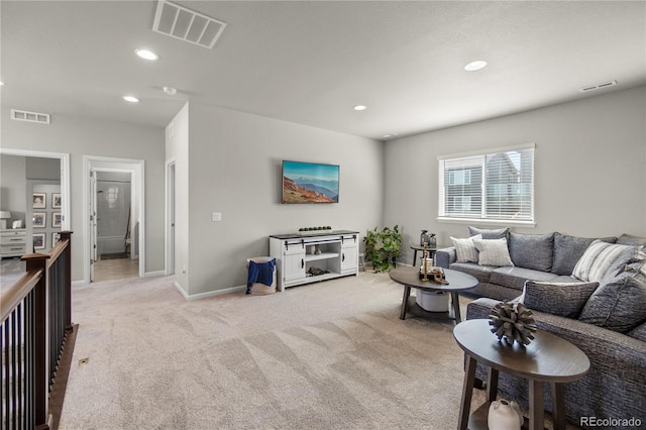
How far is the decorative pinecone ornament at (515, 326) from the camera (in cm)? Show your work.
Opposite edges: (488, 324), (535, 324)
True size ≈ 24.8 cm
Apparent size = 535 − 488 = 47 px
Focal length ≈ 300 px
Distance from the camera = focal length × true size ÷ apparent size = 300 × 24.8 ÷ 47 = 158.3 cm
